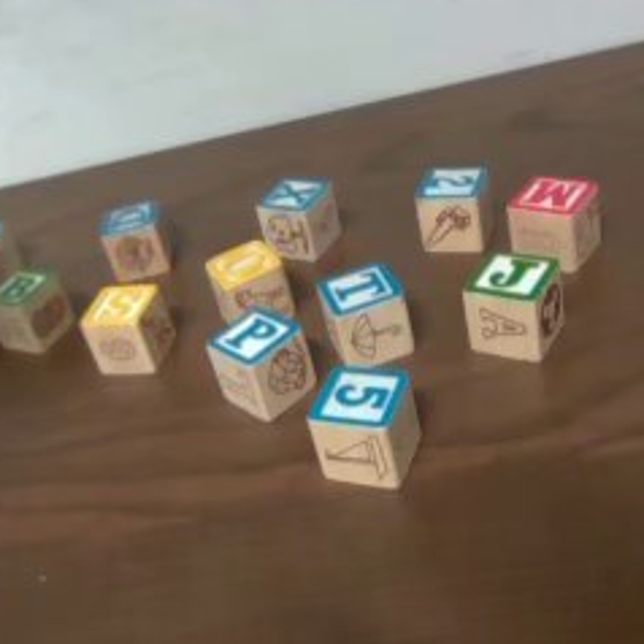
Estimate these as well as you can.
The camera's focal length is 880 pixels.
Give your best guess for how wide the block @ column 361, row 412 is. Approximately 39 mm
